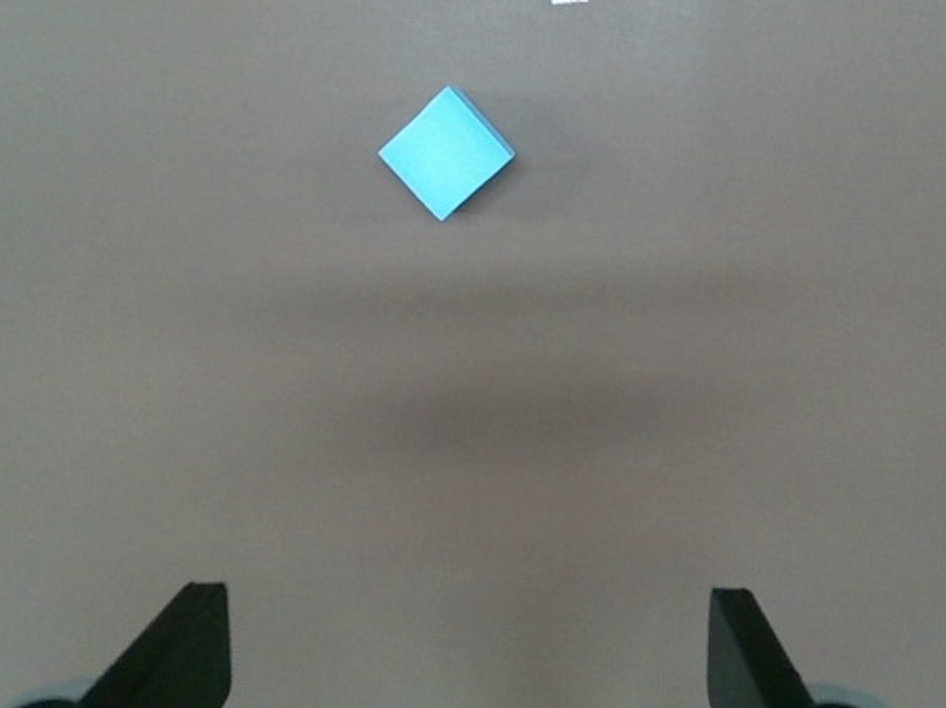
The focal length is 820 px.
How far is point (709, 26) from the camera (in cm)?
54.5
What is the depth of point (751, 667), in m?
0.121
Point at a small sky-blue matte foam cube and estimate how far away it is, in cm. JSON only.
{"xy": [448, 150], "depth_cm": 51.2}
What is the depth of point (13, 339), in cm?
60.4
